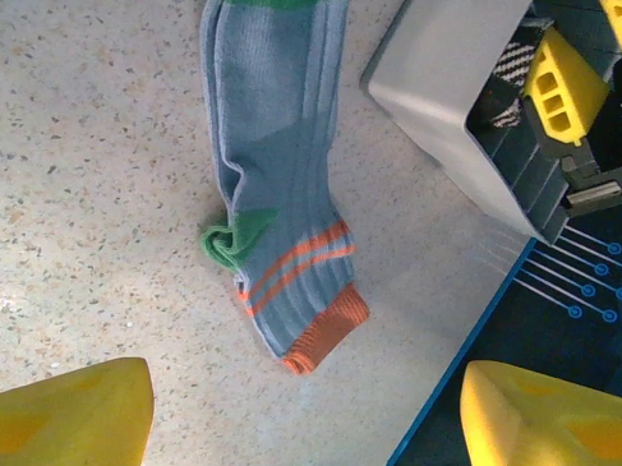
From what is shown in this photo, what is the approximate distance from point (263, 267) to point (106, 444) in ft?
0.784

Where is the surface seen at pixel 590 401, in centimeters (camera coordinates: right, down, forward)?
(4.1, 2.5, 7.5)

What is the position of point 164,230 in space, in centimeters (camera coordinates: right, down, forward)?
(-7.8, -0.2, 26.3)

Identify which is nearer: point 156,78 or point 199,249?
point 156,78

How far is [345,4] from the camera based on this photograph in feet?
0.826

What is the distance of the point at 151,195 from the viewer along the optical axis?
9.71 inches

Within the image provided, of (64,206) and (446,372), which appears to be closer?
(64,206)

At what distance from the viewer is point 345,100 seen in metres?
0.315

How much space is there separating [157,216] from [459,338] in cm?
55.8

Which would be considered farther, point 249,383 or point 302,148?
point 249,383

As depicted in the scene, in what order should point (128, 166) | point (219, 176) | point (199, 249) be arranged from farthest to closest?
point (199, 249) → point (219, 176) → point (128, 166)

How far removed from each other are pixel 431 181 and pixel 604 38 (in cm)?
18.2

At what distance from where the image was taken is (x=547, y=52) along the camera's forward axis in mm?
265

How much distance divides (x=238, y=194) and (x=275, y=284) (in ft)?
0.308

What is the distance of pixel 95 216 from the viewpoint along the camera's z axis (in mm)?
230

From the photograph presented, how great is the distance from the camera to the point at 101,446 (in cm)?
7.4

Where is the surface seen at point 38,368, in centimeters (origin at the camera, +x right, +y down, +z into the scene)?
(-13.6, 6.8, 24.8)

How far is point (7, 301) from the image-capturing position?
220mm

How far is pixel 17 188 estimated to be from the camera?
0.199m

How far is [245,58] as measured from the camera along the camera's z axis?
23.7 centimetres

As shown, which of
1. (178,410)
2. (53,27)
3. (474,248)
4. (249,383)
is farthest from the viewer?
(474,248)

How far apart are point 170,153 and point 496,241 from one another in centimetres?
50.0

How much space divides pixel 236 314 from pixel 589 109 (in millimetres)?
246
